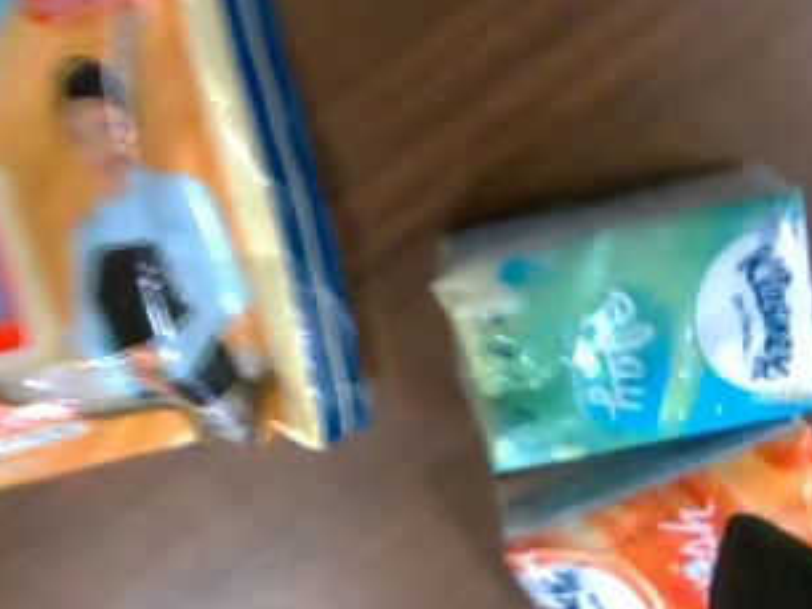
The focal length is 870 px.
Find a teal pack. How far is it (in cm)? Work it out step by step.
Pixel: (632, 312)
Edge pixels: (462, 356), (811, 283)
Span in pixels = sqrt((811 - 462)**2 + (356 - 283)**2) = 357 px
Physical span ~ 7.2 cm
Depth = focal length * physical span / span in pixels = 870 * 7.2 / 357 = 17.5 cm
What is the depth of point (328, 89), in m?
0.202
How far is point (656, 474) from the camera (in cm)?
19.6
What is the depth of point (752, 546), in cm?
8.8
